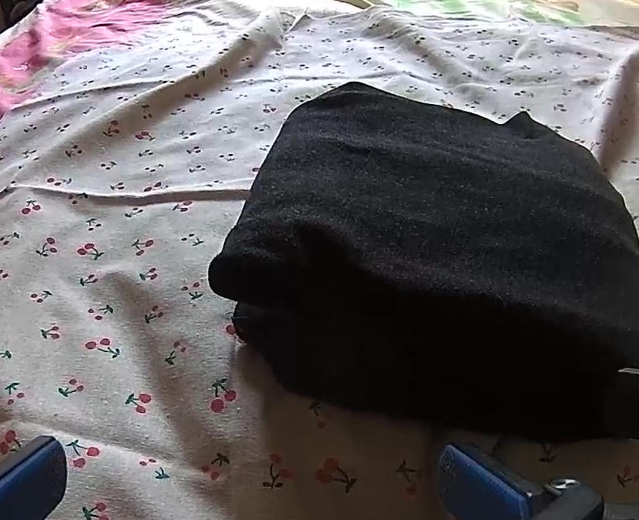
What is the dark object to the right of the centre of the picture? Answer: A folded piece of fabric
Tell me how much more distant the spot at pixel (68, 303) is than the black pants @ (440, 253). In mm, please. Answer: Around 62 mm, I think.
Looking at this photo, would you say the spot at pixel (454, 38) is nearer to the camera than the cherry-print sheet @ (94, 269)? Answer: nope
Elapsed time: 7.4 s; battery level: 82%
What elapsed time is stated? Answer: The stated elapsed time is 7.4 s.
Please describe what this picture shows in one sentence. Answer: A folded piece of black fabric lies on a white sheet printed with red cherries, with the blue-tipped fingers of a gripper visible at the bottom edge.
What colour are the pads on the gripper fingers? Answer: Dark blue
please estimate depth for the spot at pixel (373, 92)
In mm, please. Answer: Its depth is about 373 mm.
